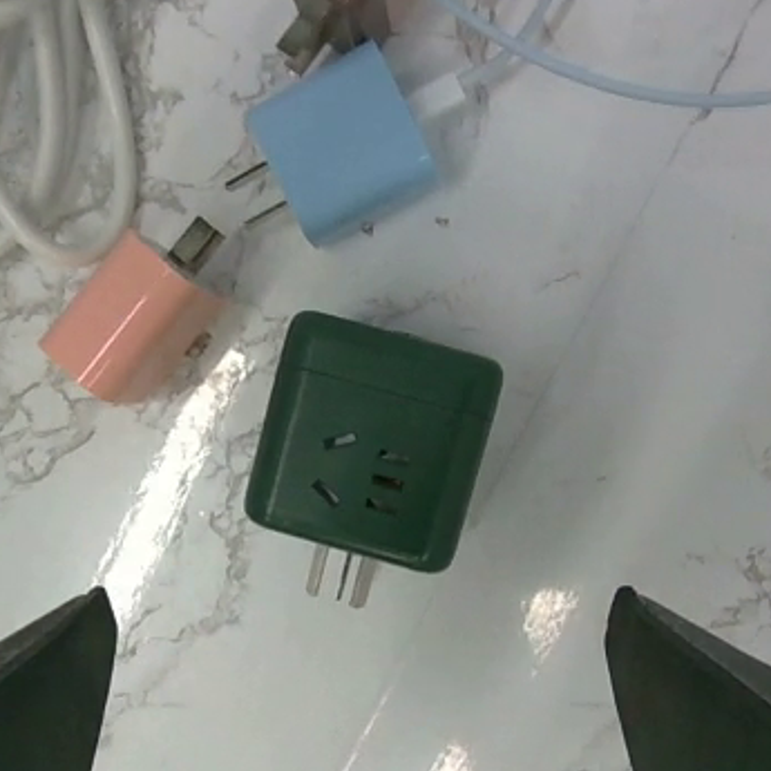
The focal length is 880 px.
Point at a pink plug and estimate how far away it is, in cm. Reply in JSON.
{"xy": [132, 316], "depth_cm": 23.9}
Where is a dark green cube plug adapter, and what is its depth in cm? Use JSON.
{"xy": [374, 439], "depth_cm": 21.9}
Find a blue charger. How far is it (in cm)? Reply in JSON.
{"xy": [354, 170], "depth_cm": 24.3}
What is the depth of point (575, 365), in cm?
26.8
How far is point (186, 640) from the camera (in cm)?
29.1
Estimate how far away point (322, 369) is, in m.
0.219
